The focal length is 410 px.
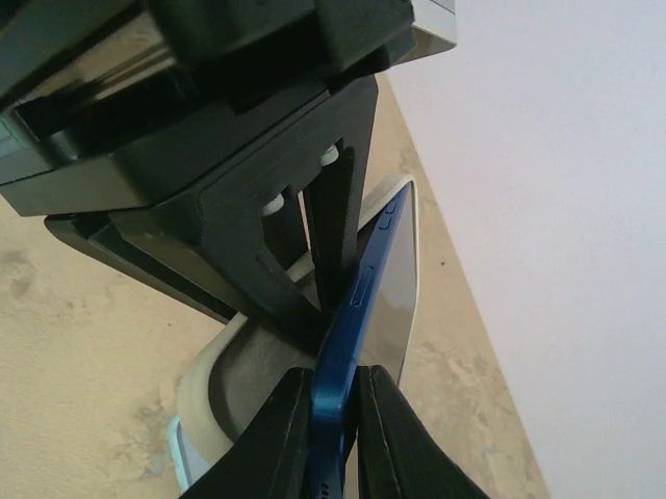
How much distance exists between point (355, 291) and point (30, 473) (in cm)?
23.6

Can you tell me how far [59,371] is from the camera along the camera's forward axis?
0.25m

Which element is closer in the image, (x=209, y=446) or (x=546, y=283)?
(x=209, y=446)

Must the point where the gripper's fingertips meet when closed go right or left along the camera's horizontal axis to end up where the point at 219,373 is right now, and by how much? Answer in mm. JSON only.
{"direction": "left", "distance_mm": 26}

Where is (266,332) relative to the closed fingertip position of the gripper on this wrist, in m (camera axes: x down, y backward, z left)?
(-0.012, -0.005, 0.017)

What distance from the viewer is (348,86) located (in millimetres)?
88

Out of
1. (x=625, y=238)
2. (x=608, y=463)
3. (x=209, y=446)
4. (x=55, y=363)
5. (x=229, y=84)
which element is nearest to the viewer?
(x=229, y=84)

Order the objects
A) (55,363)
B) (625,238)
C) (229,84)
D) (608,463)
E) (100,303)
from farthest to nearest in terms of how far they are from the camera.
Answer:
1. (608,463)
2. (625,238)
3. (100,303)
4. (55,363)
5. (229,84)

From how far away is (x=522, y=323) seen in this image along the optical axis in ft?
1.68

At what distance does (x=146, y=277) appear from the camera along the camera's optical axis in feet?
0.32

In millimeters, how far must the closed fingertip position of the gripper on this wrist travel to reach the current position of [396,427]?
31

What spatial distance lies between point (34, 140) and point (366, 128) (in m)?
0.07

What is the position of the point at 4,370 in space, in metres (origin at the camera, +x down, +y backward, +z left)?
(0.070, -0.230, 0.187)

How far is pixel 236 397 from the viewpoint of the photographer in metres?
0.09

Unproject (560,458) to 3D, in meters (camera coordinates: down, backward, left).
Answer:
(0.264, -0.502, -0.283)

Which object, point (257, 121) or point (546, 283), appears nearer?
point (257, 121)

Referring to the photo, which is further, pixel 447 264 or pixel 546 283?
pixel 447 264

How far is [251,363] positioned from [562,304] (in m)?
0.48

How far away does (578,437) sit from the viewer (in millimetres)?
483

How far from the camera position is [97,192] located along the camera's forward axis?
63mm

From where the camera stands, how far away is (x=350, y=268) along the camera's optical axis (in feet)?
0.39

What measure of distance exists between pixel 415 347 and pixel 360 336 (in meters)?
0.38

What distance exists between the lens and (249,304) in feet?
0.27

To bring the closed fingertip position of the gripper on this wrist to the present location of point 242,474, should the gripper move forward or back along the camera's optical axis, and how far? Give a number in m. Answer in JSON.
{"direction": "back", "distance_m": 0.041}

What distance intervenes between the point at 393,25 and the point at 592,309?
19.33 inches

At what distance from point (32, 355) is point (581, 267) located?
0.51m

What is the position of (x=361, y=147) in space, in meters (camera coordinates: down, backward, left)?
(-0.025, -0.101, -0.007)
